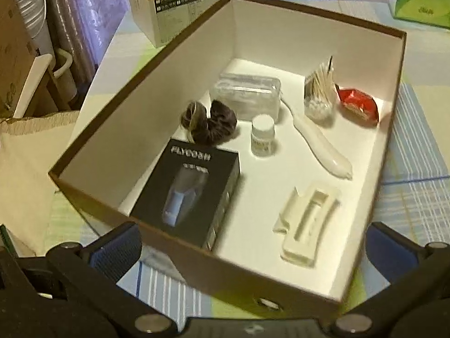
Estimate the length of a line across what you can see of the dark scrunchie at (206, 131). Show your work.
Actual size ≈ 6.7 cm
Edges: (181, 124), (236, 121)
Apparent size = √((236 - 181)² + (124 - 121)²) = 55 px
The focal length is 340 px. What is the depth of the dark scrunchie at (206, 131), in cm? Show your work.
Distance = focal length × actual size / apparent size = 340 × 6.7 / 55 = 41.4 cm
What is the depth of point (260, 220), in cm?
35.4
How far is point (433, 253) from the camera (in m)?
0.089
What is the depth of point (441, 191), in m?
0.375
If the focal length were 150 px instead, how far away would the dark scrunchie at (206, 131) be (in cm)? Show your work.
Distance = focal length × actual size / apparent size = 150 × 6.7 / 55 = 18.3 cm
